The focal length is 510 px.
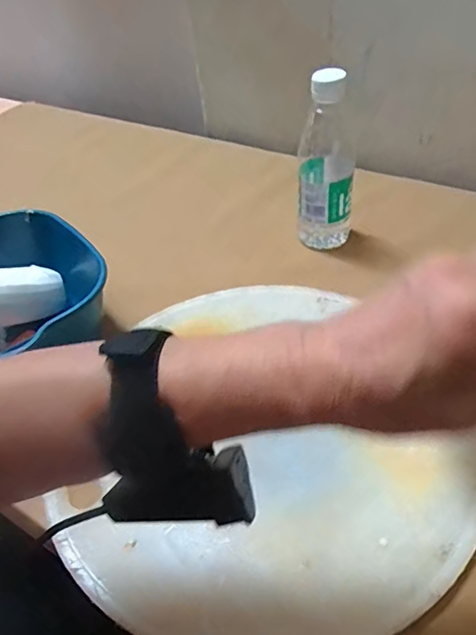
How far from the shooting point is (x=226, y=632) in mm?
294

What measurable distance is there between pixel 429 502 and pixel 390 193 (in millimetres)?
392

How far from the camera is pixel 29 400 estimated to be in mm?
216

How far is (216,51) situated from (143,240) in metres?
0.306

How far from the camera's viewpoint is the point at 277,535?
0.335 metres

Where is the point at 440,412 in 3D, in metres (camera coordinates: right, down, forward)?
(0.076, 0.037, 0.188)

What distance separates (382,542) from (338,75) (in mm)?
413

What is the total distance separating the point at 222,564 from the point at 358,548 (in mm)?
93

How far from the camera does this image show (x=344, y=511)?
13.56 inches

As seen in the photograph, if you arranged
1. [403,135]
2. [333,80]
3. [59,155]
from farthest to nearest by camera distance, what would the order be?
[59,155] > [403,135] > [333,80]

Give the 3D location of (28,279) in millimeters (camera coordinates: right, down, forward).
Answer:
(-213, -35, 521)

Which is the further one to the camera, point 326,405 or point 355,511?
point 355,511

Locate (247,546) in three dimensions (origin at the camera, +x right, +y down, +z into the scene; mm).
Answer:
(6, 159, 331)

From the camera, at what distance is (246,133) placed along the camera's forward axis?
32.46 inches

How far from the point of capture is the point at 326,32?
0.688 metres

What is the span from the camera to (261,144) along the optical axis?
821 millimetres

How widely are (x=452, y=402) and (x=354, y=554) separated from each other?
0.187m

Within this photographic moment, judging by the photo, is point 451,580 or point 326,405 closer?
point 326,405

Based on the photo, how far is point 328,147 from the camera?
0.523m

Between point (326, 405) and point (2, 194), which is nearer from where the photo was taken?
point (326, 405)

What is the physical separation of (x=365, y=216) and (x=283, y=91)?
243mm

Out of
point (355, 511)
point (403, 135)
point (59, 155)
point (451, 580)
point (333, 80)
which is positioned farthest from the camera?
point (59, 155)

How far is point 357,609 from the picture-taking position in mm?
299
